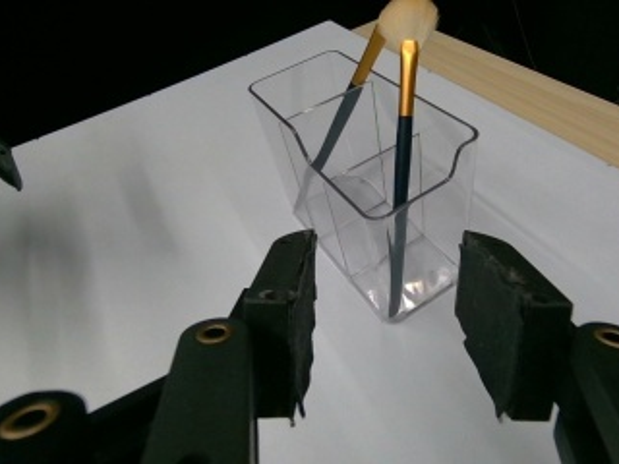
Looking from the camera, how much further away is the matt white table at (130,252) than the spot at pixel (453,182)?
Looks like 14 cm.
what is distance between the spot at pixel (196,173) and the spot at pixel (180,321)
My estimate is 15 cm.
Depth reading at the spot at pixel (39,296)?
The camera is 32 cm from the spot at pixel (39,296).
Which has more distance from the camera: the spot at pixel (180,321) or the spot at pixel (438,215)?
The spot at pixel (180,321) is farther.
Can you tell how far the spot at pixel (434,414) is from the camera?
About 20 cm.
